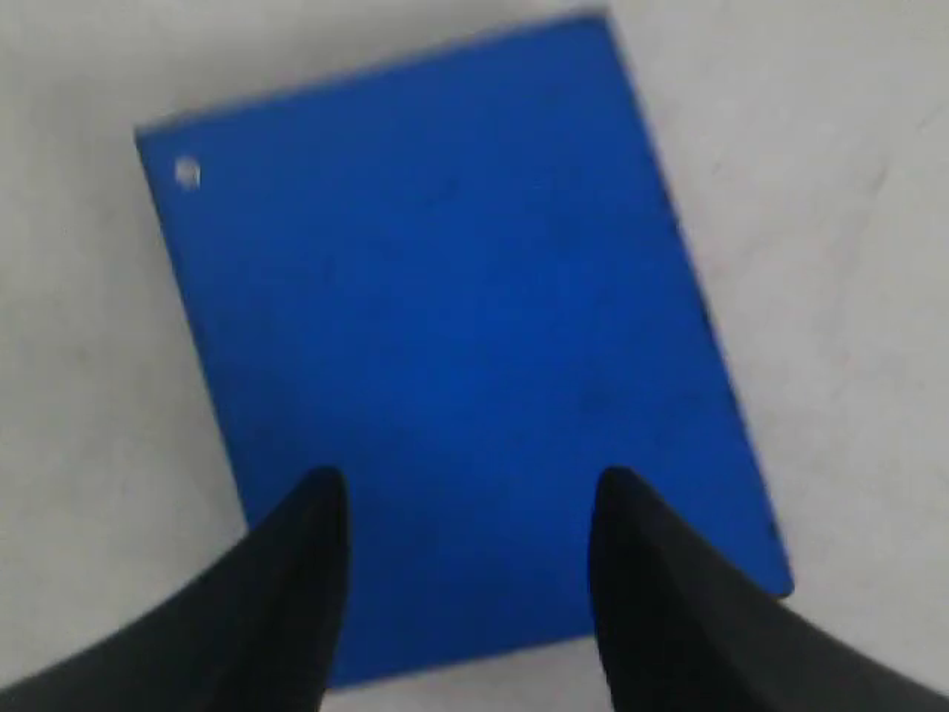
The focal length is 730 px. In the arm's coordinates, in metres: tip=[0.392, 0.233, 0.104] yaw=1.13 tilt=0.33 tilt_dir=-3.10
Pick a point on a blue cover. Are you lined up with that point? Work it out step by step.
Blue cover: at (445, 298)
Going straight down, the gripper lands at: (510, 423)
Offset right in the picture ≈ -0.019 m
Offset up in the picture ≈ 0.034 m
Picture right, in the arm's axes = (cos(yaw), sin(yaw)) = (cos(1.13), sin(1.13)) = (0.427, 0.904)
Picture up, in the arm's axes = (-sin(yaw), cos(yaw)) = (-0.904, 0.427)
Move = offset right × picture right + offset up × picture up = -0.019 × (0.427, 0.904) + 0.034 × (-0.904, 0.427) = (-0.039, -0.003) m
New position = tip + move = (0.392, 0.233) + (-0.039, -0.003) = (0.353, 0.230) m
Length of the move = √((-0.039)² + (-0.003)²) = 0.039 m
Lined up (within 0.02 m)? 0.039 ≥ 0.02, so no
